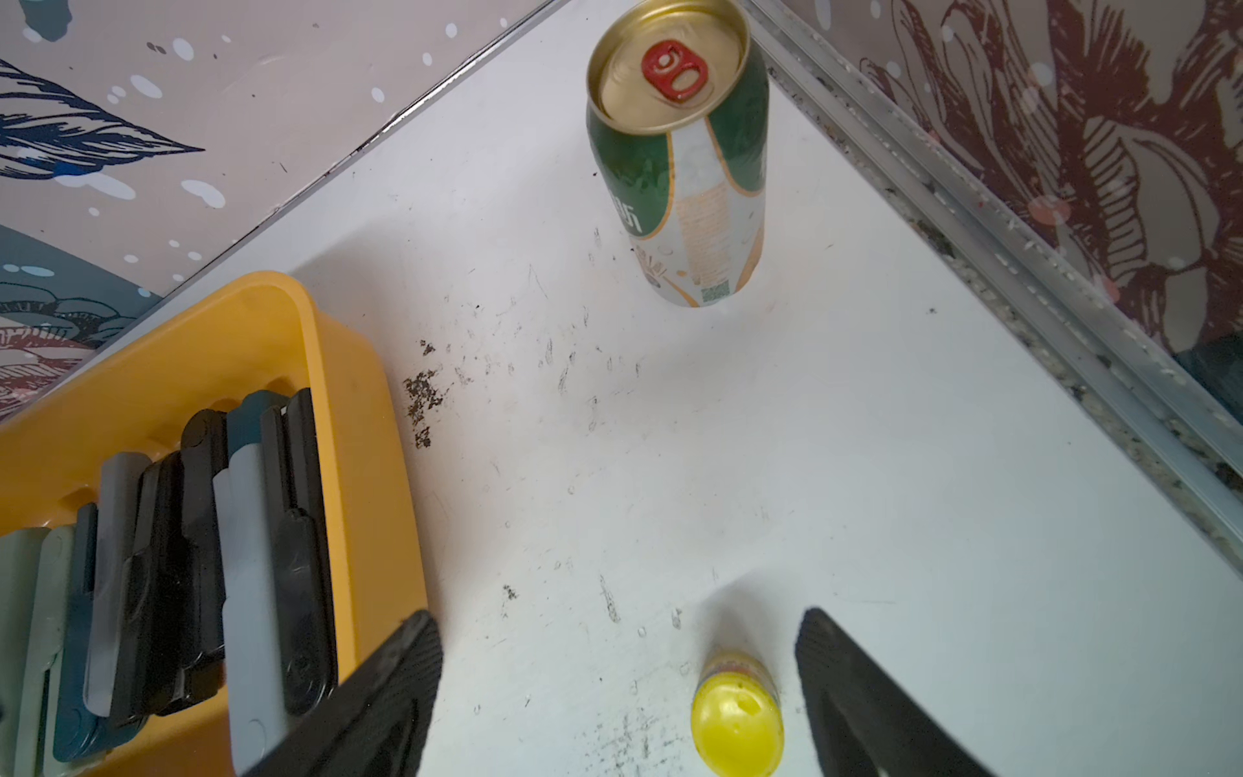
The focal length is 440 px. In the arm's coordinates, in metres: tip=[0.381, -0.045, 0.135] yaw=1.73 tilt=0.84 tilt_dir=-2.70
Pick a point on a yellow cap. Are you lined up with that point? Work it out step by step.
Yellow cap: at (735, 716)
Where the gripper would land if it went straight down: (698, 586)
Offset right in the picture ≈ 0.016 m
Offset up in the picture ≈ -0.038 m
Picture right, in the arm's axes = (cos(yaw), sin(yaw)) = (cos(1.73), sin(1.73)) = (-0.159, 0.987)
Picture up, in the arm's axes = (-sin(yaw), cos(yaw)) = (-0.987, -0.159)
Move = offset right * picture right + offset up * picture up = 0.016 * (-0.159, 0.987) + (-0.038) * (-0.987, -0.159) = (0.035, 0.022) m
Goal = tip + move = (0.381, -0.045) + (0.035, 0.022) = (0.416, -0.023) m
Distance to move = sqrt(0.035^2 + 0.022^2) = 0.041 m
Lined up (within 0.02 m)? 0.041 >= 0.02, so no
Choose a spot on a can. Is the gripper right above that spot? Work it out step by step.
Can: at (675, 68)
Where the gripper would land if it went straight down: (698, 586)
Offset right in the picture ≈ 0.017 m, after correcting for the viewing angle (in raw pixels, the point is left of the landing spot)
Offset up in the picture ≈ 0.151 m
Picture right, in the arm's axes = (cos(yaw), sin(yaw)) = (cos(1.73), sin(1.73)) = (-0.159, 0.987)
Picture up, in the arm's axes = (-sin(yaw), cos(yaw)) = (-0.987, -0.159)
Move = offset right * picture right + offset up * picture up = 0.017 * (-0.159, 0.987) + 0.151 * (-0.987, -0.159) = (-0.152, -0.007) m
Goal = tip + move = (0.381, -0.045) + (-0.152, -0.007) = (0.229, -0.052) m
Distance to move = sqrt((-0.152)^2 + (-0.007)^2) = 0.152 m
Lined up (within 0.02 m)? 0.152 >= 0.02, so no
